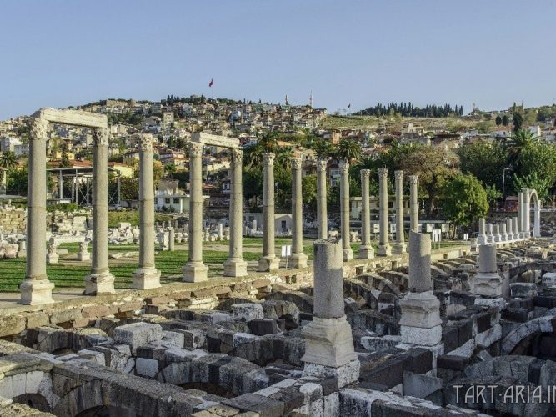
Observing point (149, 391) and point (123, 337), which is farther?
point (123, 337)

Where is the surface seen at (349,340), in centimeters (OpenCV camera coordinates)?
(118, 218, 940)

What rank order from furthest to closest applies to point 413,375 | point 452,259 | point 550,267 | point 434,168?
point 434,168, point 452,259, point 550,267, point 413,375

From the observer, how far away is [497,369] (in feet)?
34.9

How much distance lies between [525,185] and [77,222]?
55.3 metres

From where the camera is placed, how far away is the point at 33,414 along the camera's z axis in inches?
283

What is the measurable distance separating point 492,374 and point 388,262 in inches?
804

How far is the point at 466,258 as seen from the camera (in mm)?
34905

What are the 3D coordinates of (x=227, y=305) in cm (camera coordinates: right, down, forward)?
(-168, 326, 1924)

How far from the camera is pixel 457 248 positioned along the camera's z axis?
3955 centimetres

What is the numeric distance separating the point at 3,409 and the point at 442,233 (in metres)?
59.3

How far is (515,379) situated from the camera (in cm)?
947

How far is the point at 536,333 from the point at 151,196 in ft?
40.8

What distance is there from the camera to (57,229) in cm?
5621

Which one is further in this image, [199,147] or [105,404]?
[199,147]

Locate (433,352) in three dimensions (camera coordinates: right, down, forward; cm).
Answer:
(313, 288, 1143)

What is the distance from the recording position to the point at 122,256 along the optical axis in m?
32.3

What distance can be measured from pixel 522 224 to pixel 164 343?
170 feet

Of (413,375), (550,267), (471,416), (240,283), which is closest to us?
(471,416)

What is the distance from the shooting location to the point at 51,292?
16.3 metres

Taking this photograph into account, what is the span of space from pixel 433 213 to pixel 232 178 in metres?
57.5

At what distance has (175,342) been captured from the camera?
11937mm
